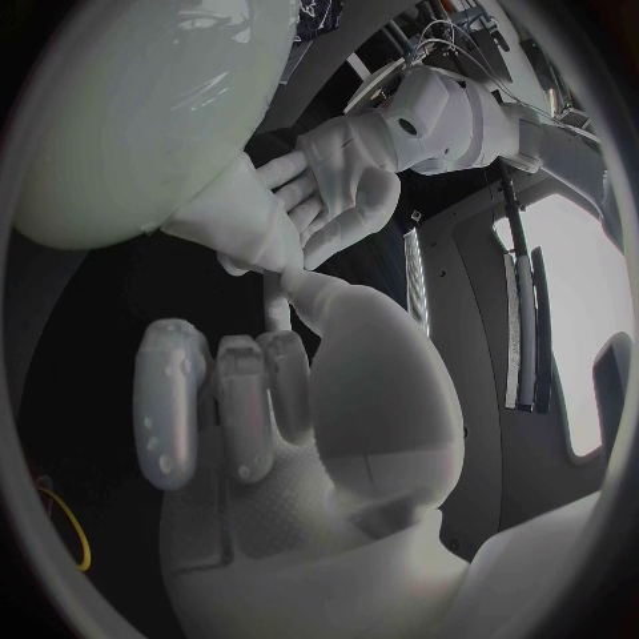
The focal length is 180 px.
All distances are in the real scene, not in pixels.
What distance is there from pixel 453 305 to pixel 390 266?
77.2cm

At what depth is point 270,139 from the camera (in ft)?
3.004

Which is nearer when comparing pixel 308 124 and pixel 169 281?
pixel 169 281

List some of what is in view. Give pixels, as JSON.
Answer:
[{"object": "sheet face mask", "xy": [246, 220]}]

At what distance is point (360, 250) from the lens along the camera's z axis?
131.5 centimetres

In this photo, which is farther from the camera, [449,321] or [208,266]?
[449,321]

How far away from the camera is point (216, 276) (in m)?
0.532

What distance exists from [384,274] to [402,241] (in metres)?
1.464

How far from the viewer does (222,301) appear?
53.7 cm

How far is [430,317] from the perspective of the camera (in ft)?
5.749

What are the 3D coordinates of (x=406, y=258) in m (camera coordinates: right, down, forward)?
(1.406, -0.740, 2.458)

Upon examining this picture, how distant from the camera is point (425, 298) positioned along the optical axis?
1.912 metres

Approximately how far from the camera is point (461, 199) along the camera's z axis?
2.006 meters

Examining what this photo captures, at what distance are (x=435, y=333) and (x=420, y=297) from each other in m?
0.488

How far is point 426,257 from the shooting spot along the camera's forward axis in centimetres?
218.5

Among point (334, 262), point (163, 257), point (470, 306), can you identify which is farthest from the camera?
point (470, 306)

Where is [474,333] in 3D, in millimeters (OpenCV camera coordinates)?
(1475, 103, 1255)

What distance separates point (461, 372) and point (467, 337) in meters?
0.282
